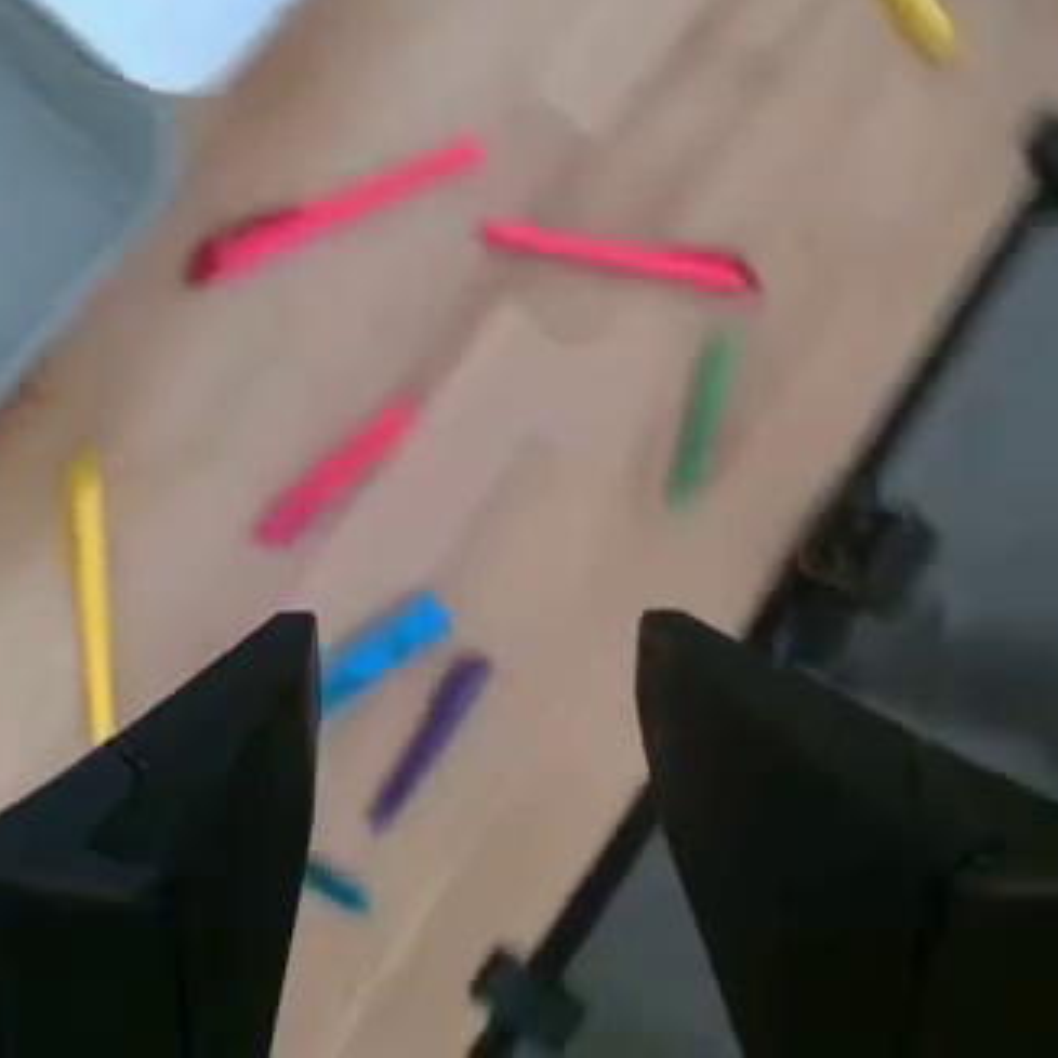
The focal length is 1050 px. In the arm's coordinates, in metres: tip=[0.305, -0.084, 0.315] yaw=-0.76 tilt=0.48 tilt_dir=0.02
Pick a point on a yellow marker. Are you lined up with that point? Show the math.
Yellow marker: pixel (86, 585)
Going straight down, the gripper lands at: (133, 521)
Gap right in the image ≈ -0.019 m
Gap up in the image ≈ -0.024 m
Image right, in the arm's axes = (cos(yaw), sin(yaw)) = (cos(-0.76), sin(-0.76)) = (0.725, -0.689)
Image up, in the arm's axes = (-sin(yaw), cos(yaw)) = (0.689, 0.725)
Move = gap right · image right + gap up · image up = -0.019 · (0.725, -0.689) + (-0.024) · (0.689, 0.725) = (-0.030, -0.004) m
Goal = tip + move = (0.305, -0.084) + (-0.030, -0.004) = (0.275, -0.088) m
Distance to move = √((-0.030)² + (-0.004)²) = 0.030 m
Lined up (within 0.02 m)? 0.030 ≥ 0.02, so no
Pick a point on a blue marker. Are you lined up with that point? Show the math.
Blue marker: pixel (384, 644)
Going straight down, the gripper lands at: (133, 521)
Gap right in the image ≈ 0.100 m
Gap up in the image ≈ -0.051 m
Image right, in the arm's axes = (cos(yaw), sin(yaw)) = (cos(-0.76), sin(-0.76)) = (0.725, -0.689)
Image up, in the arm's axes = (-sin(yaw), cos(yaw)) = (0.689, 0.725)
Move = gap right · image right + gap up · image up = 0.100 · (0.725, -0.689) + (-0.051) · (0.689, 0.725) = (0.037, -0.106) m
Goal = tip + move = (0.305, -0.084) + (0.037, -0.106) = (0.342, -0.190) m
Distance to move = √(0.037² + (-0.106)²) = 0.112 m
Lined up (within 0.02 m)? 0.112 ≥ 0.02, so no
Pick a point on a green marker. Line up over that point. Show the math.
Green marker: pixel (705, 417)
Going straight down, the gripper lands at: (133, 521)
Gap right in the image ≈ 0.259 m
Gap up in the image ≈ 0.045 m
Image right, in the arm's axes = (cos(yaw), sin(yaw)) = (cos(-0.76), sin(-0.76)) = (0.725, -0.689)
Image up, in the arm's axes = (-sin(yaw), cos(yaw)) = (0.689, 0.725)
Move = gap right · image right + gap up · image up = 0.259 · (0.725, -0.689) + 0.045 · (0.689, 0.725) = (0.219, -0.146) m
Goal = tip + move = (0.305, -0.084) + (0.219, -0.146) = (0.524, -0.230) m
Distance to move = √(0.219² + (-0.146)²) = 0.263 m
Lined up to begin with (within 0.02 m)? 0.263 ≥ 0.02, so no
